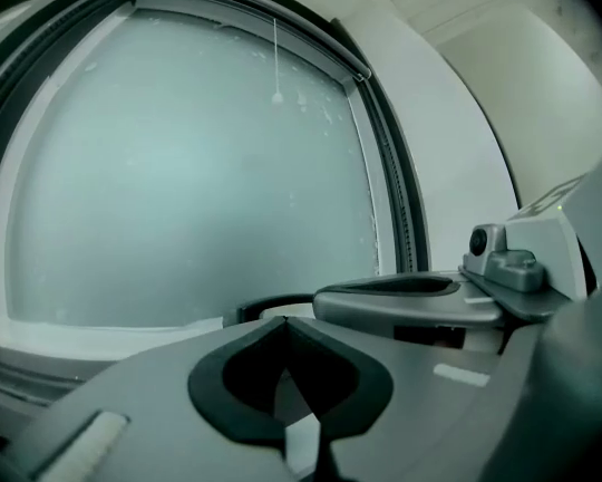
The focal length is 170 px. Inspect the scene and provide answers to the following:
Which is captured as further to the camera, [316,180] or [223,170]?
[316,180]

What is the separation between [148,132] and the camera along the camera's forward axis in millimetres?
155

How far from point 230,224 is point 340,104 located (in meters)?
0.58

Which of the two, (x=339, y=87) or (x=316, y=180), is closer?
(x=316, y=180)

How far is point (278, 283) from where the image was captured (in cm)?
25.7

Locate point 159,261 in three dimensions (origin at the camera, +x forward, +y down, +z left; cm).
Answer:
(16.0, 2.6, 16.6)

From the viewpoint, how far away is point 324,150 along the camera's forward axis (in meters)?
0.38

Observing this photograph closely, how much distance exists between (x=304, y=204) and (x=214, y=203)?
164mm

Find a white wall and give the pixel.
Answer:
(459, 158)

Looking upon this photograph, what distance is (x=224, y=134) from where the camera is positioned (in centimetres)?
22.8

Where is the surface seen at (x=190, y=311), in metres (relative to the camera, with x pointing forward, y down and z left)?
(0.173, 0.089, 0.135)

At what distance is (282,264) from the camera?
0.27 meters

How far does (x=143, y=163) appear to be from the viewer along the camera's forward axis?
0.499ft

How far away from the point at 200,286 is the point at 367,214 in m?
0.43

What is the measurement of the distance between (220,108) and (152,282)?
0.29m

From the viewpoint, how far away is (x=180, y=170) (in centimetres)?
18.4

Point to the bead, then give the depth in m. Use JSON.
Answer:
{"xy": [278, 98], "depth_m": 0.310}

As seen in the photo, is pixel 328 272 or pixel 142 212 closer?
pixel 142 212

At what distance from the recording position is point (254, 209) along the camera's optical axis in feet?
0.81
